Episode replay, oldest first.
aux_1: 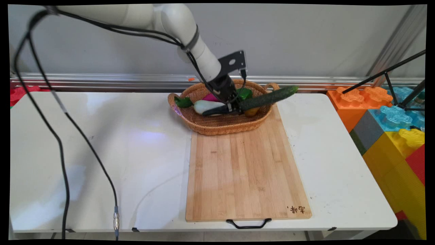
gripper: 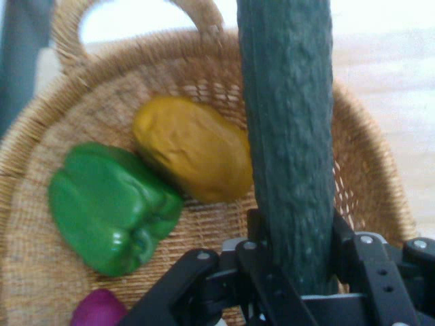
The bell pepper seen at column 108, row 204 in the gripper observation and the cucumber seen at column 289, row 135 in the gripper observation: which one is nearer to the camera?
the cucumber
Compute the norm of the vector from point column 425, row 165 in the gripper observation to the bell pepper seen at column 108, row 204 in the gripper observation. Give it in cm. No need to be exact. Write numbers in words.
twenty-one centimetres
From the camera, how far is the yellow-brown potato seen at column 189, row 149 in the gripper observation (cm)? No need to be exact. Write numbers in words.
twenty-six centimetres
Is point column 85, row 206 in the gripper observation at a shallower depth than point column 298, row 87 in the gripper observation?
no
